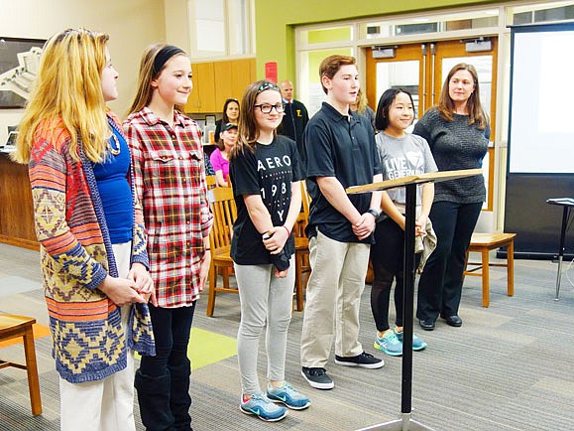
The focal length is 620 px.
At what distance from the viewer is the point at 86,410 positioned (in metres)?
1.73

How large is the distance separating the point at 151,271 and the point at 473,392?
5.39 feet

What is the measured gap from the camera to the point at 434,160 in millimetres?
3582

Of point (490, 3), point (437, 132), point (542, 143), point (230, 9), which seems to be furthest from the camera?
point (230, 9)

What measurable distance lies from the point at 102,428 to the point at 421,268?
2009mm

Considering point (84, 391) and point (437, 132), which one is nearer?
point (84, 391)

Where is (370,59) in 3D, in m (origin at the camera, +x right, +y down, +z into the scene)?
(0.94, -1.76, 7.04)

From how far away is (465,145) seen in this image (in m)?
3.51

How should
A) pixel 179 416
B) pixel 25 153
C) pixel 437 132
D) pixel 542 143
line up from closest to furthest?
pixel 25 153, pixel 179 416, pixel 437 132, pixel 542 143

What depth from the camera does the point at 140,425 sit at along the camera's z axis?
255 cm

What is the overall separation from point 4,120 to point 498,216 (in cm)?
630

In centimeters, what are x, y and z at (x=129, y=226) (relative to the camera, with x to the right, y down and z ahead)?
(-46, 3, 180)

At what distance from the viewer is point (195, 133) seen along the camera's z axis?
212cm

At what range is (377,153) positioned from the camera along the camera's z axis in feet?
9.64

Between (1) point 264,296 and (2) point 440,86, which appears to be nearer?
(1) point 264,296

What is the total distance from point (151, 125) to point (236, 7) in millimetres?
7358

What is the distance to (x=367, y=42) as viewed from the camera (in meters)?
6.93

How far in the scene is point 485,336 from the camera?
356 centimetres

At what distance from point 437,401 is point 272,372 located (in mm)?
738

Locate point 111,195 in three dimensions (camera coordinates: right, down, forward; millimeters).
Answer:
(-486, -56, 1725)

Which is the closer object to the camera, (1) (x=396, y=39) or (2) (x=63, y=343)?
(2) (x=63, y=343)

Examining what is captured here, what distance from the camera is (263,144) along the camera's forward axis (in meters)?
2.47

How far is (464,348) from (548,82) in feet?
7.87
